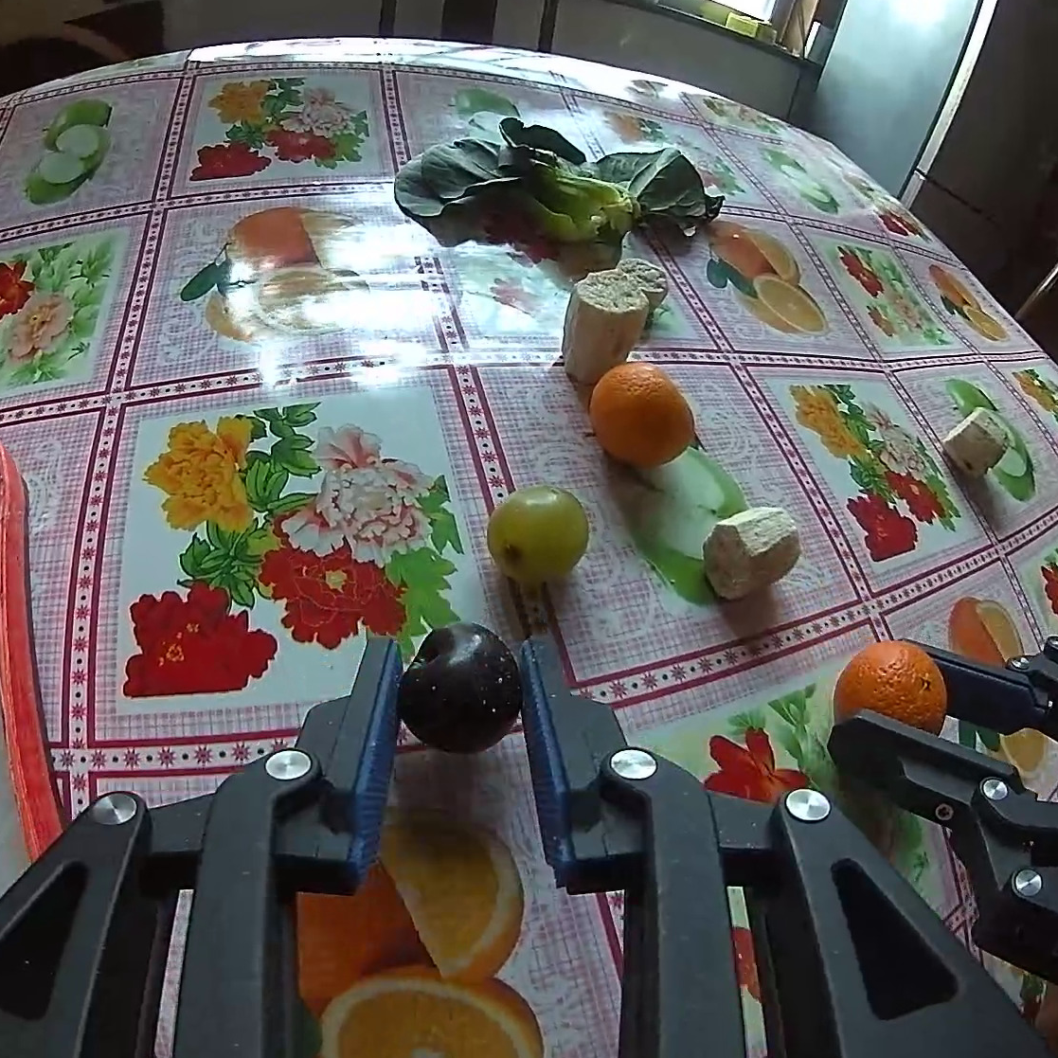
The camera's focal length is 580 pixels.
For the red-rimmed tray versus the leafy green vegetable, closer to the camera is the red-rimmed tray.
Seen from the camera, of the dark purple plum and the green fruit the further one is the green fruit.
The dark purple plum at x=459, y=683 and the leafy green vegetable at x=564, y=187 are 23.0 cm apart.
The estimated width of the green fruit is 2.7 cm.
